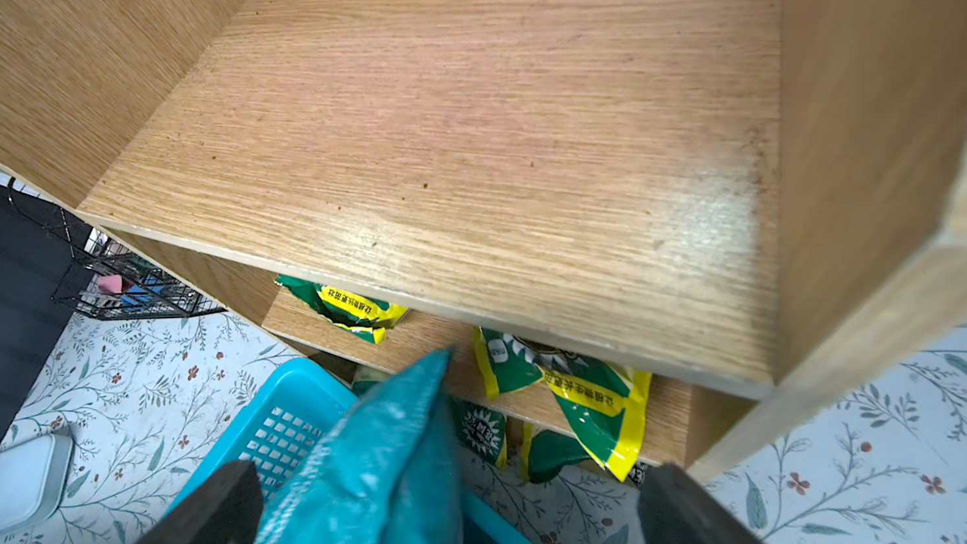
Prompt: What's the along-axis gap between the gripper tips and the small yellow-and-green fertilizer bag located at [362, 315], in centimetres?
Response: 17.1 cm more.

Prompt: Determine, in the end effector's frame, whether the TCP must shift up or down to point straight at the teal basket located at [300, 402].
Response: For pointing at the teal basket located at [300, 402], the required vertical shift in the gripper frame is down.

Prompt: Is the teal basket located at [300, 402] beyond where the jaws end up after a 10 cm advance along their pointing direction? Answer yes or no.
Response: Yes

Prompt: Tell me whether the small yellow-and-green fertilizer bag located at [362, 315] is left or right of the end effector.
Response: Going by the photo, left.

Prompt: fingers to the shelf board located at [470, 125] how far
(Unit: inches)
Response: Estimated at 4.8 in.

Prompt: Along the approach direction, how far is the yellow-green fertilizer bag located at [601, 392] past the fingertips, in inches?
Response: 4.1 in from the fingertips.

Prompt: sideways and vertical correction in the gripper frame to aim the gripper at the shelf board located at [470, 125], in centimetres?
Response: In the end effector's frame, pointing the fingers straight at the shelf board located at [470, 125] calls for a shift of 0.4 cm right and 4.7 cm up.

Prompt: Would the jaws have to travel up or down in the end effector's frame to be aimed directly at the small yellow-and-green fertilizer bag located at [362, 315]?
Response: Move the gripper down.

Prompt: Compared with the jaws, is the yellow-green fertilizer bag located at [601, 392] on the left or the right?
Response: Looks like right.

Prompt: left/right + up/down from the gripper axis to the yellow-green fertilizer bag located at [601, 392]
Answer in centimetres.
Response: The gripper should go 7.2 cm right and 7.6 cm down.

